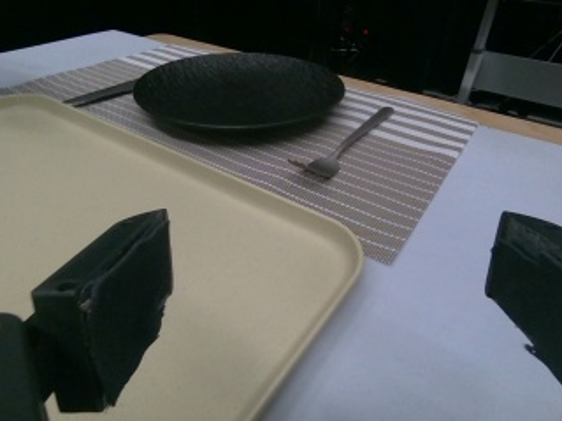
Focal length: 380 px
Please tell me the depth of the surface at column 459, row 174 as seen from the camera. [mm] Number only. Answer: 300
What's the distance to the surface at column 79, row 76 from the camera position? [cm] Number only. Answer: 45.6
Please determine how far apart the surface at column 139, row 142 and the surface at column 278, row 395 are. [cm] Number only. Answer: 22.5
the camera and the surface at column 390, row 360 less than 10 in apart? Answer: yes
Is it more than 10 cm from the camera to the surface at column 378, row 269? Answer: yes
